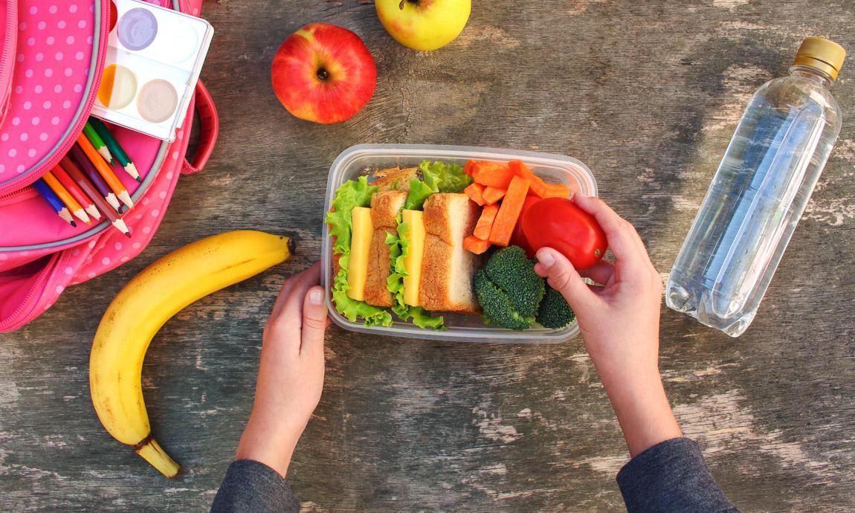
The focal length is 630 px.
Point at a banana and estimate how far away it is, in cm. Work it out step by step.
Location: (152, 314)
Edge pixels: (99, 417), (238, 231)
Size in pixels = √((238 − 99)² + (417 − 231)²) = 232 px
Physical size ≈ 16.0 cm
Depth = focal length × physical size ÷ size in pixels = 630 × 16.0 ÷ 232 = 43.4 cm
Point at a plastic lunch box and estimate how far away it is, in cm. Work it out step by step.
Location: (457, 155)
Edge pixels: (329, 175), (578, 326)
Size in pixels = √((578 − 329)² + (326 − 175)²) = 291 px
Physical size ≈ 19.8 cm
Depth = focal length × physical size ÷ size in pixels = 630 × 19.8 ÷ 291 = 42.9 cm
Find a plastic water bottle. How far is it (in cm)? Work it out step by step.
Location: (760, 192)
Edge pixels: (699, 320), (830, 43)
Size in pixels = √((830 − 699)² + (320 − 43)²) = 306 px
Physical size ≈ 21.7 cm
Depth = focal length × physical size ÷ size in pixels = 630 × 21.7 ÷ 306 = 44.7 cm
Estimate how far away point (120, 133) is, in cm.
38.6
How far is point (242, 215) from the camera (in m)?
0.458
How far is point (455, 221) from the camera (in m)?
0.388
